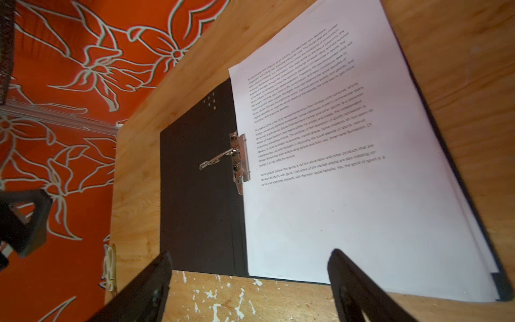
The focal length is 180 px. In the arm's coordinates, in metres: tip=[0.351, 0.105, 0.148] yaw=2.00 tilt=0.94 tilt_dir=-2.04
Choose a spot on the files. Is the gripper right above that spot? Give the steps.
Files: at (334, 195)
Going straight down, the gripper lands at: (329, 227)
Offset right in the picture ≈ 0.009 m
Offset up in the picture ≈ 0.031 m
Picture right, in the arm's axes = (cos(yaw), sin(yaw)) = (cos(2.00), sin(2.00)) = (-0.416, 0.909)
Picture up, in the arm's axes = (-sin(yaw), cos(yaw)) = (-0.909, -0.416)
Move = offset right × picture right + offset up × picture up = 0.009 × (-0.416, 0.909) + 0.031 × (-0.909, -0.416) = (-0.032, -0.005) m
New position = tip + move = (0.351, 0.105) + (-0.032, -0.005) = (0.319, 0.100) m
Distance to move = √((-0.032)² + (-0.005)²) = 0.032 m
Lined up (within 0.02 m)? 0.032 ≥ 0.02, so no
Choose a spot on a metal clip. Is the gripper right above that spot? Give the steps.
Metal clip: at (237, 159)
Going straight down, the gripper lands at: (329, 227)
Offset right in the picture ≈ -0.132 m
Offset up in the picture ≈ 0.087 m
Picture right, in the arm's axes = (cos(yaw), sin(yaw)) = (cos(2.00), sin(2.00)) = (-0.416, 0.909)
Picture up, in the arm's axes = (-sin(yaw), cos(yaw)) = (-0.909, -0.416)
Move = offset right × picture right + offset up × picture up = -0.132 × (-0.416, 0.909) + 0.087 × (-0.909, -0.416) = (-0.024, -0.156) m
New position = tip + move = (0.351, 0.105) + (-0.024, -0.156) = (0.327, -0.051) m
Distance to move = √((-0.024)² + (-0.156)²) = 0.158 m
Lined up (within 0.02 m)? 0.158 ≥ 0.02, so no
